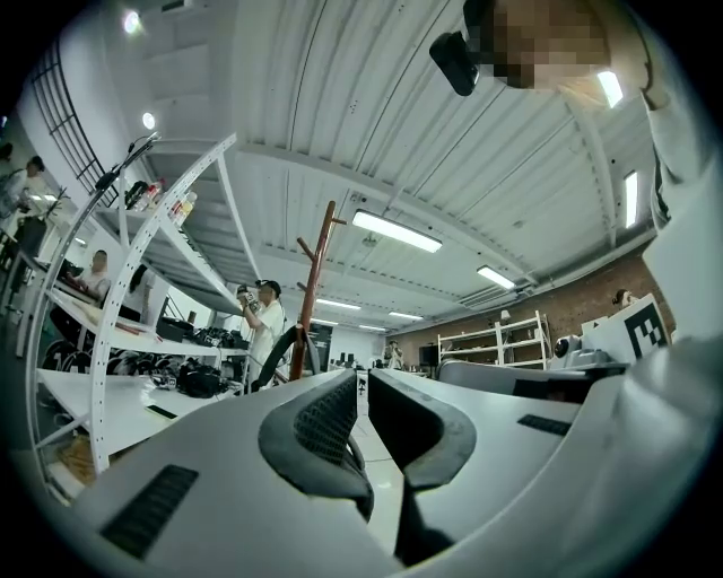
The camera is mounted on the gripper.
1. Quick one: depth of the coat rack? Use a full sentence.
The distance from the camera to the coat rack is 52 cm.
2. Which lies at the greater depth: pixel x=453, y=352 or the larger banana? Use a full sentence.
I don't see the larger banana anywhere in the frame.
